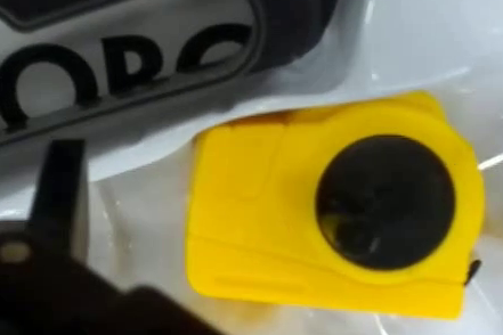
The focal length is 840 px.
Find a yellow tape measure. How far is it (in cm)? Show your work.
Pixel: (253, 213)
Opposite edges: (188, 189), (485, 209)
Size in the image = √((485 - 188)² + (209 - 189)²) = 298 px
Physical size ≈ 6.7 cm
Distance = focal length · physical size / size in the image = 840 · 6.7 / 298 = 18.9 cm
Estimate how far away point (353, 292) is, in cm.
19.0
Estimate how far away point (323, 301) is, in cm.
19.1
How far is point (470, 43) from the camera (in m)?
0.170
